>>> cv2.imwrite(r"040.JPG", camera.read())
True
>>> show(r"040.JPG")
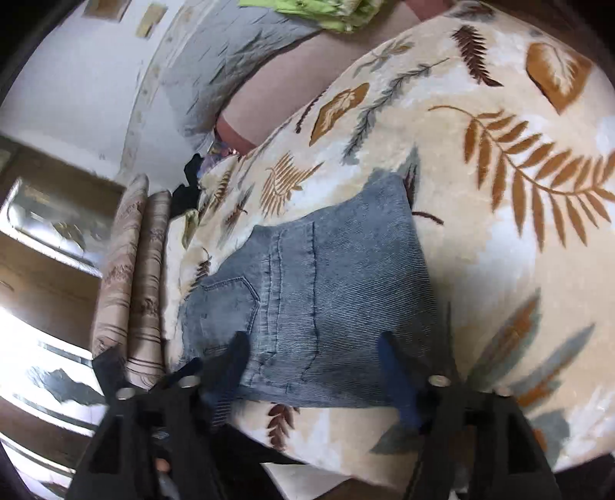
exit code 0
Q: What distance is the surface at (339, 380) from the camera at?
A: 16.3 centimetres
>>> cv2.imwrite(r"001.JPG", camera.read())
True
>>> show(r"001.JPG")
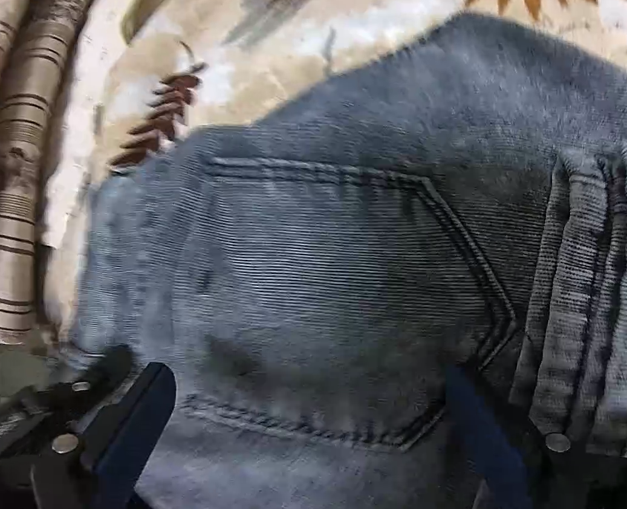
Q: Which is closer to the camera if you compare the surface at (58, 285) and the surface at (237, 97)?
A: the surface at (237, 97)
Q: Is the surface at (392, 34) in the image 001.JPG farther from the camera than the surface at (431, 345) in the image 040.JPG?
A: yes
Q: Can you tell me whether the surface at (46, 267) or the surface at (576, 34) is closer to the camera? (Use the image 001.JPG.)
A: the surface at (576, 34)
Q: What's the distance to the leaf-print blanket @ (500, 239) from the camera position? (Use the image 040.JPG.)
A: 11.4 centimetres
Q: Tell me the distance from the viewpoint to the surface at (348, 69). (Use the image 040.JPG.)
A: 36.4 centimetres
